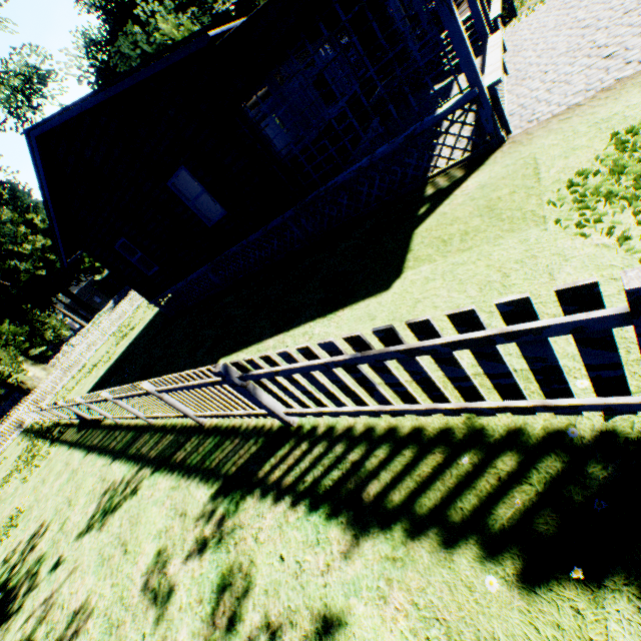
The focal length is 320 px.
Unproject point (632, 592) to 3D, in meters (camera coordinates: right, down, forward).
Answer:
(1.61, 1.41, 1.66)

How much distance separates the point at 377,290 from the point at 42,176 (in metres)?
11.3

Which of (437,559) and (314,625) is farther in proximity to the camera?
(314,625)

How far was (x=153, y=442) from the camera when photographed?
6.78 m

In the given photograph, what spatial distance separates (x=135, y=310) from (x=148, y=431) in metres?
24.1

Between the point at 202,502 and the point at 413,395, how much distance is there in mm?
3431

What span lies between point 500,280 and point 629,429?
6.35 ft

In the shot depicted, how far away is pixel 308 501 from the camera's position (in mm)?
3297

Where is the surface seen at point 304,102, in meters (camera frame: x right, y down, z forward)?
(-1.21, -16.95, 24.94)

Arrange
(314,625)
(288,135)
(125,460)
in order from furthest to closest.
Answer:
(288,135) > (125,460) > (314,625)

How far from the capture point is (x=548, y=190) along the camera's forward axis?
13.6ft

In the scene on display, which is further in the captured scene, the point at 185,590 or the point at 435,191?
the point at 435,191

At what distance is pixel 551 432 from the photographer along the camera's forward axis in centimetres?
235

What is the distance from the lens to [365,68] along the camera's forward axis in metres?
13.1

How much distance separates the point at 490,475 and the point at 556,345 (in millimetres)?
1259

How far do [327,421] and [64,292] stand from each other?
7453cm

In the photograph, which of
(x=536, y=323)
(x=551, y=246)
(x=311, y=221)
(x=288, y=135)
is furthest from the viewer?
(x=288, y=135)

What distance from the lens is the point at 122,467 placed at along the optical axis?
694cm

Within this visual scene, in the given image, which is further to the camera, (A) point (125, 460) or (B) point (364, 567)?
(A) point (125, 460)

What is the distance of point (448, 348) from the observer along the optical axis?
211 cm

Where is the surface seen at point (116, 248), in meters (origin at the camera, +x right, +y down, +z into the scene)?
(-7.91, -2.78, 12.45)

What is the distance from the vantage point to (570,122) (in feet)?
15.9

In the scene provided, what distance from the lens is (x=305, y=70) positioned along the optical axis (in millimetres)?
9867
